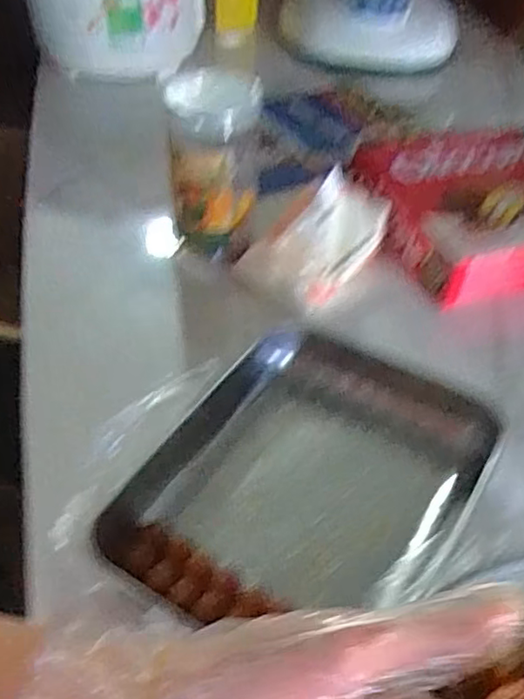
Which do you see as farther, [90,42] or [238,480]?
[90,42]

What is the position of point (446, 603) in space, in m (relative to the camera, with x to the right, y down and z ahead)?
(0.061, 0.085, 0.206)

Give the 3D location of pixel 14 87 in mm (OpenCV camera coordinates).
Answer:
(-388, -404, 1055)

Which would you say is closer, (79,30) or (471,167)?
(471,167)

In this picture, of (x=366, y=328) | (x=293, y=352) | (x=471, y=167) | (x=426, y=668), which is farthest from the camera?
(x=471, y=167)

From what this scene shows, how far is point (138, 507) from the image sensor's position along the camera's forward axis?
0.407 m

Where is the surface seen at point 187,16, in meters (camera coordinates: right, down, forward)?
(-0.098, -0.431, 0.896)

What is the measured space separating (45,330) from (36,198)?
192mm

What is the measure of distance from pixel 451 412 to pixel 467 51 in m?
0.771

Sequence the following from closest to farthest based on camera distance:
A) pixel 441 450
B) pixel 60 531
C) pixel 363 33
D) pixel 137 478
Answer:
pixel 60 531 < pixel 137 478 < pixel 441 450 < pixel 363 33

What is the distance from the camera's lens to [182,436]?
0.448 m

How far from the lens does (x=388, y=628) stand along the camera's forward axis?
0.205 meters

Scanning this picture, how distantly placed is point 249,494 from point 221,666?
9.47 inches

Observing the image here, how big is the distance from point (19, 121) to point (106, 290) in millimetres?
596

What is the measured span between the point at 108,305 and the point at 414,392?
0.329 meters

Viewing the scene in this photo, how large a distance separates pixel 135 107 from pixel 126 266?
0.472 metres

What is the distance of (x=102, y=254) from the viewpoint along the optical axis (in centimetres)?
67.7

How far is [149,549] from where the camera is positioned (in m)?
0.395

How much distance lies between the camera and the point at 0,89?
3.503ft

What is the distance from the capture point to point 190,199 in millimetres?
613

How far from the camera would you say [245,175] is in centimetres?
64.1

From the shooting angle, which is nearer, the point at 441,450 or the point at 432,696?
the point at 432,696

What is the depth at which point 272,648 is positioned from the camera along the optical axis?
0.681 ft
